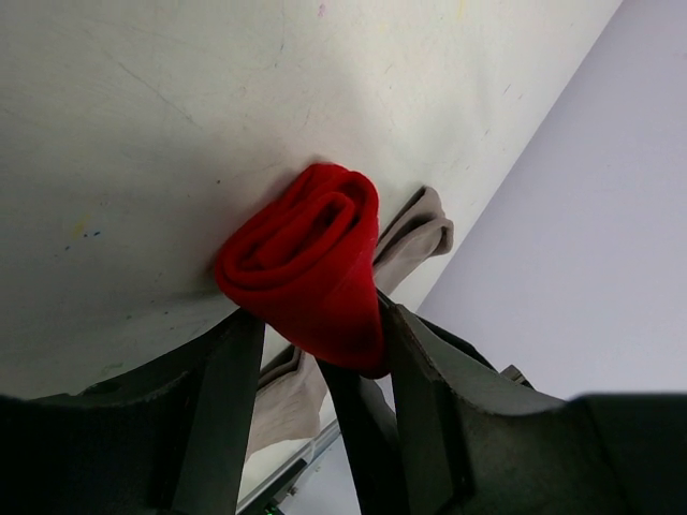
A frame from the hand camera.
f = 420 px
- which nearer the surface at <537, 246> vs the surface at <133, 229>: The surface at <133, 229>.
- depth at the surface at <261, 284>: 5 in.
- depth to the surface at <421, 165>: 9 in.
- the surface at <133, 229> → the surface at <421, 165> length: 7 in.
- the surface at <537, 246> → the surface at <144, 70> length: 23 in.
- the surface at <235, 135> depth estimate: 4 in.
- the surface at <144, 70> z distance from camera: 3 in.
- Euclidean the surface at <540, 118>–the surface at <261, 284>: 20 in.
